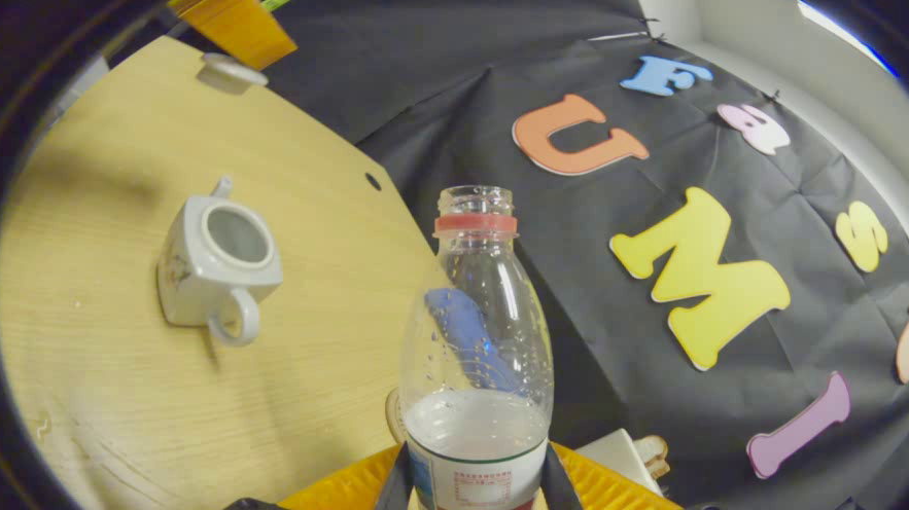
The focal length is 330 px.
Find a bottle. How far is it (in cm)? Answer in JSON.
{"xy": [478, 366], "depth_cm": 10.2}
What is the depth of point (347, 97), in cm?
61.2
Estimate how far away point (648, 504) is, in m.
0.077
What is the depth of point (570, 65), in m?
0.742
